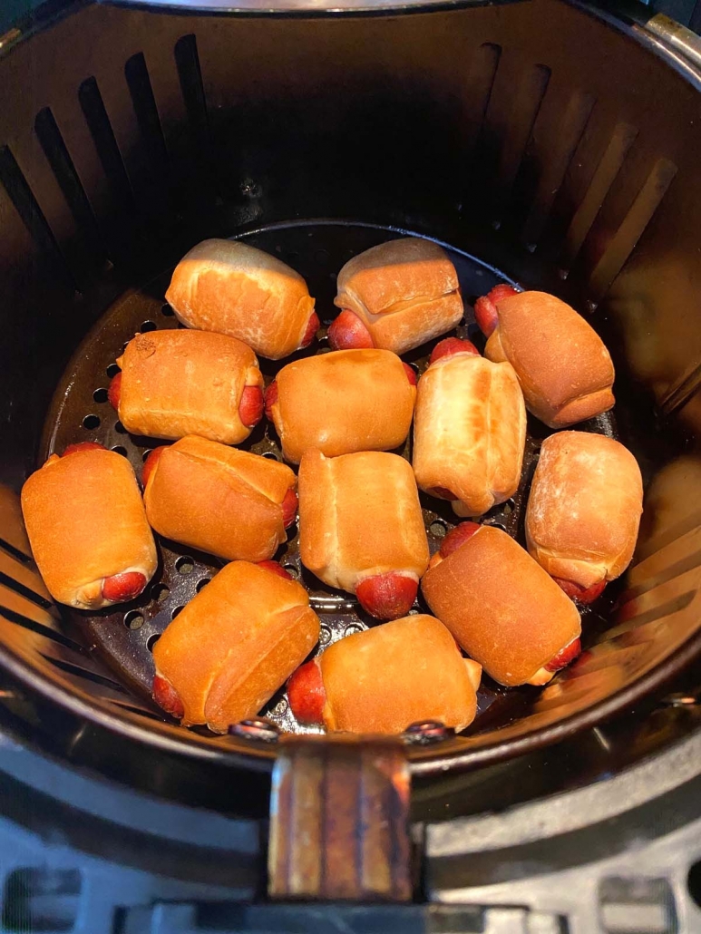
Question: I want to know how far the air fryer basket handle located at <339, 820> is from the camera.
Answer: 23.0 cm.

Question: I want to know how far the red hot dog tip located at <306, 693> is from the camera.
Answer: 32.2 cm.

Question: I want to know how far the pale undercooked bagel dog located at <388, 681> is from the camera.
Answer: 31.2 cm.

